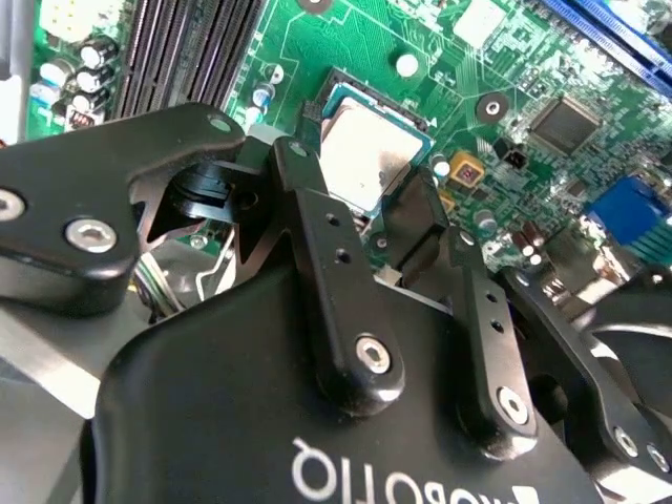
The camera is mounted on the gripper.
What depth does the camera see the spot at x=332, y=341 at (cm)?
6.7 centimetres.
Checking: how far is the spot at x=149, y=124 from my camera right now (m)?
0.093 metres from the camera.
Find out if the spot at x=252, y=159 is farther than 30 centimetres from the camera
Nope.
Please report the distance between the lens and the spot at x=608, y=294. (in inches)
Its depth is about 5.7 inches.
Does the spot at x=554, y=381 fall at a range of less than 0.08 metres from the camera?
Nope.
